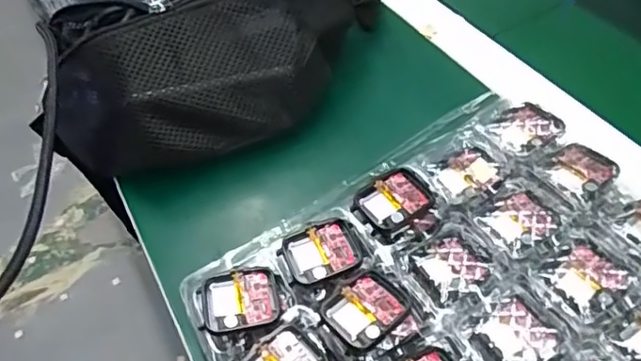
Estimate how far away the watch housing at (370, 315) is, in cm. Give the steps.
Edges: (342, 338), (393, 288)
True size ≈ 4.0 cm
Apparent size = √((393 - 342)² + (338 - 288)²) = 71 px
Focal length ≈ 560 px
Distance from the camera = focal length × true size / apparent size = 560 × 4.0 / 71 = 31.5 cm
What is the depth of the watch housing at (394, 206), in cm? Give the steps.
Edges: (369, 222), (419, 181)
True size ≈ 4.1 cm
Apparent size = √((419 - 369)² + (222 - 181)²) = 65 px
Distance from the camera = focal length × true size / apparent size = 560 × 4.1 / 65 = 35.3 cm
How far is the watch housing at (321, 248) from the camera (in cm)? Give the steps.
Edges: (288, 265), (354, 239)
True size ≈ 4.3 cm
Apparent size = √((354 - 288)² + (265 - 239)²) = 71 px
Distance from the camera = focal length × true size / apparent size = 560 × 4.3 / 71 = 33.9 cm
